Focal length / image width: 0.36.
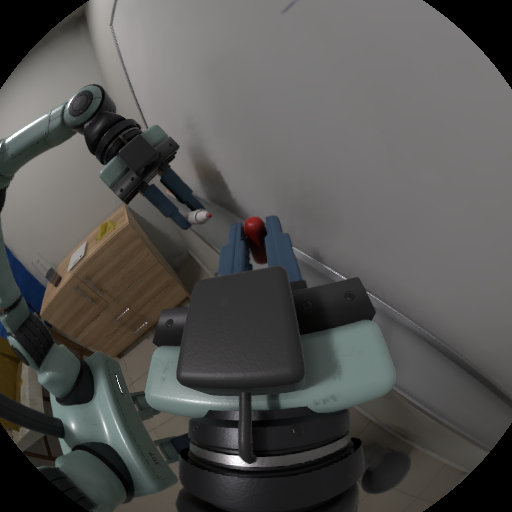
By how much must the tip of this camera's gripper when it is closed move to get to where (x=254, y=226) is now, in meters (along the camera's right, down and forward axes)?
(-0.002, -0.002, -0.020)

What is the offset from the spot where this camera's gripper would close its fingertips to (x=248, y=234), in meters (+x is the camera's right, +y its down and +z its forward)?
(-0.007, 0.003, -0.014)

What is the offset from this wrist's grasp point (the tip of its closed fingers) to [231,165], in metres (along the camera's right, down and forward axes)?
(-0.030, -0.087, 0.042)

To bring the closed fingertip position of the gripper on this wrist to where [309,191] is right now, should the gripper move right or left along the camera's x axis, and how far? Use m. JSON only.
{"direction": "right", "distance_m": 0.042}

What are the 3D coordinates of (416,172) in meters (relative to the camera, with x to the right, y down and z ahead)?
(0.084, -0.044, 0.063)

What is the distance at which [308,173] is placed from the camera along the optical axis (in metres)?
0.127

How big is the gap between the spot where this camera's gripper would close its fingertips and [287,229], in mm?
56

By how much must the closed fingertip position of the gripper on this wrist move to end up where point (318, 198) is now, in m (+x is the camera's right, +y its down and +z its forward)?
(0.049, -0.026, -0.021)

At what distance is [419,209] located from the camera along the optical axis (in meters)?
0.074

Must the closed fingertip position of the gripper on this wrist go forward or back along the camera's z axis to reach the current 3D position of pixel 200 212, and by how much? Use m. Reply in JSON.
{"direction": "forward", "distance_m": 0.025}

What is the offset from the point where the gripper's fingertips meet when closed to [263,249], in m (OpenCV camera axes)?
(0.005, 0.014, -0.004)

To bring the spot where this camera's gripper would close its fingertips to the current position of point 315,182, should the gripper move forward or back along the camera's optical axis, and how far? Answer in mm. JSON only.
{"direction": "back", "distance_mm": 29}

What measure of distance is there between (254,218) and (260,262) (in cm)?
4.2

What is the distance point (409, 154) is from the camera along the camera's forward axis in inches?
2.39

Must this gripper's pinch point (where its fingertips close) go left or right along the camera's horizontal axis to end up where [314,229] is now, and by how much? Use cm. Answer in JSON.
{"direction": "right", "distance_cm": 5.4}

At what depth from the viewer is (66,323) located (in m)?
0.666

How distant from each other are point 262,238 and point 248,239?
0.012 m

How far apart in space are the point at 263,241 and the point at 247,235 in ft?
0.045

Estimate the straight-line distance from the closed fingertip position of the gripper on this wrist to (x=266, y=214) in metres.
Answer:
0.065

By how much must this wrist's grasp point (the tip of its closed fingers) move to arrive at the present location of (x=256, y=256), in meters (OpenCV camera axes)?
(0.000, 0.020, 0.002)
